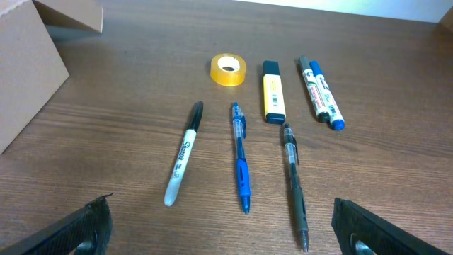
Question: Which is nearer to bumping into the bottom border of the picture: the black cap at (197, 110) or the tape roll?
1) the tape roll
2) the black cap
Answer: 2)

Question: If the box at (33, 71) is the target, which direction of camera turn would correct the aim, right or left?
1) right
2) left
Answer: 2)

Question: Would pulling the box at (33, 71) to the left bring it closer to the centre of the photo?
1) no
2) yes
Answer: 1)

